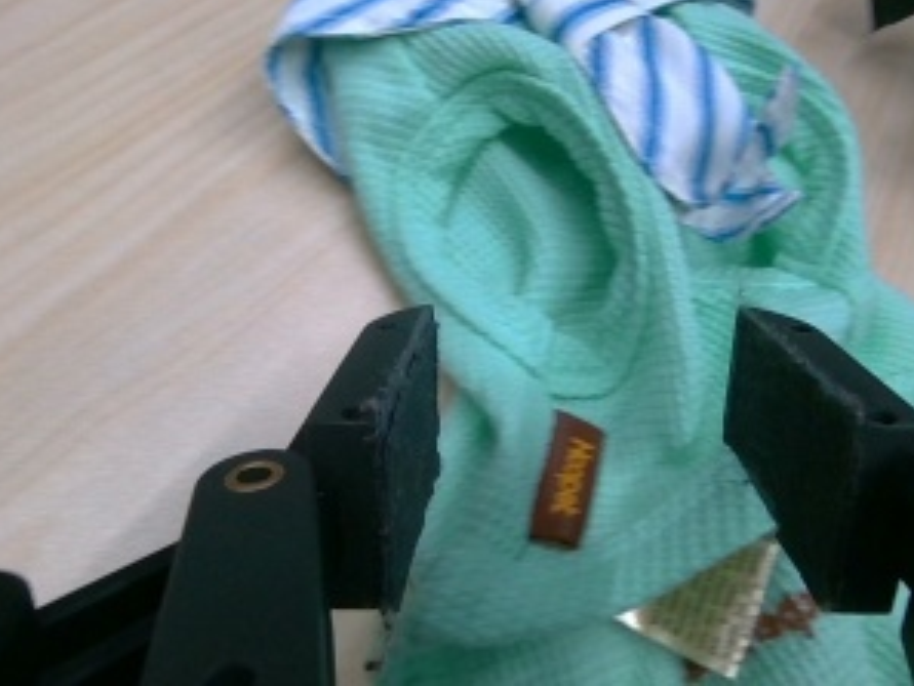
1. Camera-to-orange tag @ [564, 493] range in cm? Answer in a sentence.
I'd say 13.1 centimeters.
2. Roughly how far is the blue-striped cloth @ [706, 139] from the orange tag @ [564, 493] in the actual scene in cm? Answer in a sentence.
My estimate is 8.7 centimeters.
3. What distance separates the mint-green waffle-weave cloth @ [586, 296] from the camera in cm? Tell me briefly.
Estimated at 15.6 centimeters.
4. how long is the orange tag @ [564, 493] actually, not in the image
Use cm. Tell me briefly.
Looks like 2.5 centimeters.
